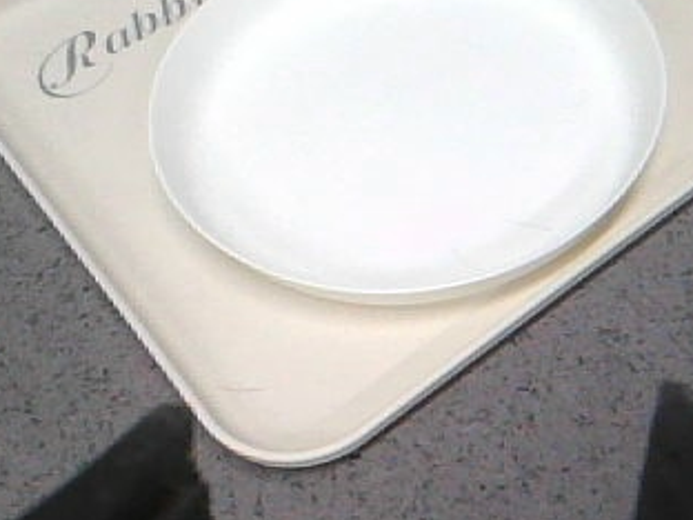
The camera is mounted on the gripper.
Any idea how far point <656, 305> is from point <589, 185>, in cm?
4.8

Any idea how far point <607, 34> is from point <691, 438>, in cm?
31.2

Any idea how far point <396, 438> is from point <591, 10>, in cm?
18.2

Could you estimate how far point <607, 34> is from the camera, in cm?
39.4

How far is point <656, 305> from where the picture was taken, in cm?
34.0

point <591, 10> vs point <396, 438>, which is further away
point <591, 10>

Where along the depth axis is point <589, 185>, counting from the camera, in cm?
36.1

